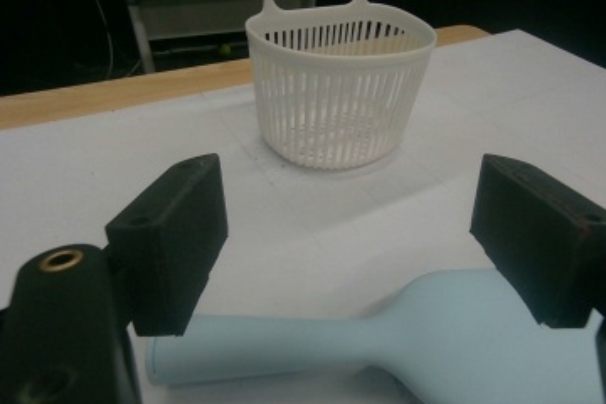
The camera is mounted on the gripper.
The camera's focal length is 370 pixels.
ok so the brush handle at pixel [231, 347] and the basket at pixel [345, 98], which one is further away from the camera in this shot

The basket

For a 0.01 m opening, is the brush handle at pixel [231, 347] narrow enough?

No

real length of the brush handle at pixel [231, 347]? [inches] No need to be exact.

4 in

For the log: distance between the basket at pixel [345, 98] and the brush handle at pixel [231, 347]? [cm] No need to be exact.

17 cm

